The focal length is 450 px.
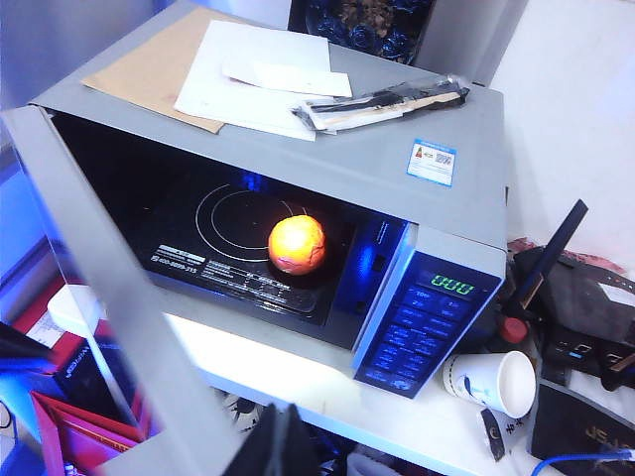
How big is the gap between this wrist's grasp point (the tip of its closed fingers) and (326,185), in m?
0.313

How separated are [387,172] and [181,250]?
308mm

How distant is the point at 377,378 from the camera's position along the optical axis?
53.1 centimetres

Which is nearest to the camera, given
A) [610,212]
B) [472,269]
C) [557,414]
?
[472,269]

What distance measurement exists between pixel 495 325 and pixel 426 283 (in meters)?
0.226

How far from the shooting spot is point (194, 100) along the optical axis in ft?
1.452

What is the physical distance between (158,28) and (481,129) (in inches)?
15.37

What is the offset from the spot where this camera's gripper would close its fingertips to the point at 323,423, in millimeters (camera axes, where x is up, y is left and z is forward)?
(-188, -10, 447)

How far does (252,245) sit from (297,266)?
9.4 cm

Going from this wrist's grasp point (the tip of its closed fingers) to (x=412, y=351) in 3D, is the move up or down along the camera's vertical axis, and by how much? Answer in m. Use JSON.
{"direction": "down", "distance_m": 0.083}

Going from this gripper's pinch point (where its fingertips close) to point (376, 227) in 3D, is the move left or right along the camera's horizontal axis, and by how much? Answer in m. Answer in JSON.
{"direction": "right", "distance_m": 0.057}

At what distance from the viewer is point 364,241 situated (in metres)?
0.419

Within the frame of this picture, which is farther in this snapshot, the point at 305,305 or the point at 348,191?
the point at 305,305

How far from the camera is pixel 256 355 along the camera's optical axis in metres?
0.550

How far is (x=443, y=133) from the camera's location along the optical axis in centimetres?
48.7

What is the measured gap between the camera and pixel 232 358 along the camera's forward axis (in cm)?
54.5

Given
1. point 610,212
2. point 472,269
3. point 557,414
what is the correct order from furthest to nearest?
point 610,212 → point 557,414 → point 472,269

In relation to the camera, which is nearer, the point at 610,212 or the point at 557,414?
the point at 557,414

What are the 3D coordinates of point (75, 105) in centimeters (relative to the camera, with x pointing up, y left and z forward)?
(11.8, 22.4, 41.0)

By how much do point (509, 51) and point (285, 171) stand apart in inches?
16.21

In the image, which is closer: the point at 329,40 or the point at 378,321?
the point at 378,321

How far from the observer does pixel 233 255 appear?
0.599 m

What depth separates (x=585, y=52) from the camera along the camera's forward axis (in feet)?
1.949

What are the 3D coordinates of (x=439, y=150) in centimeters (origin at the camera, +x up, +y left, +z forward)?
(8.8, -11.9, 46.4)

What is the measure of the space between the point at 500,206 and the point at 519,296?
0.651ft

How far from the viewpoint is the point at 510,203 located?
77.0 centimetres

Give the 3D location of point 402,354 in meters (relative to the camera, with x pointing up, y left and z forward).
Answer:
(-0.126, -0.084, 0.480)
